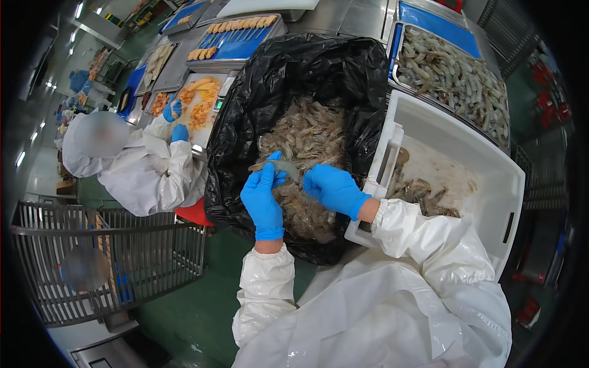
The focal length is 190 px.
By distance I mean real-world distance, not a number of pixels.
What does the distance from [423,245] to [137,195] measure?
2.679 ft

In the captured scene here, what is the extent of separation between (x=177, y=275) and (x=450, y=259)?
154.6 cm

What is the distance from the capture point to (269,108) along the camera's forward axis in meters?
0.548

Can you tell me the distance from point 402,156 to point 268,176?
18.41 inches

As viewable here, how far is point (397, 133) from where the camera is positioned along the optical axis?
404 mm

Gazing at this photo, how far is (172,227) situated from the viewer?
105.2 cm

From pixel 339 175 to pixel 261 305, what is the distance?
0.974 ft

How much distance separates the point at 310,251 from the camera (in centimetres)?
42.2

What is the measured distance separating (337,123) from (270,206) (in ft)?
1.106

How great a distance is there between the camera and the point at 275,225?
0.320 metres

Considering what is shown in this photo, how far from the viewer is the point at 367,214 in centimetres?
31.1

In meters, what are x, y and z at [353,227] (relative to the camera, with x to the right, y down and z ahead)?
(0.137, 0.106, 0.400)

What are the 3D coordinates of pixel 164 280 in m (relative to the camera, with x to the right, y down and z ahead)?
(-0.900, 0.701, 0.951)

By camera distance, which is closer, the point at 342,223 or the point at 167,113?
the point at 342,223

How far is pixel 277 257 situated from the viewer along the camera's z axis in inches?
12.69

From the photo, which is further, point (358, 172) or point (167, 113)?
point (167, 113)

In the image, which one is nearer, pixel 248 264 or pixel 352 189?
pixel 248 264

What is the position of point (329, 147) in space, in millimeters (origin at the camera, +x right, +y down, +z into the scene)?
(96, -87, 487)

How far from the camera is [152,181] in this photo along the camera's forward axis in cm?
52.9

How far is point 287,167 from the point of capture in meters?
0.350

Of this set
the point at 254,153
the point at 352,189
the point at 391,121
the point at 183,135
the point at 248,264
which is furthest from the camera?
the point at 183,135

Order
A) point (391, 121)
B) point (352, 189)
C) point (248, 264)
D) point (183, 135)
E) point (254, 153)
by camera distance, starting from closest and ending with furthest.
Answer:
1. point (248, 264)
2. point (352, 189)
3. point (391, 121)
4. point (254, 153)
5. point (183, 135)

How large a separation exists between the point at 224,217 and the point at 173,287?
44.58 inches
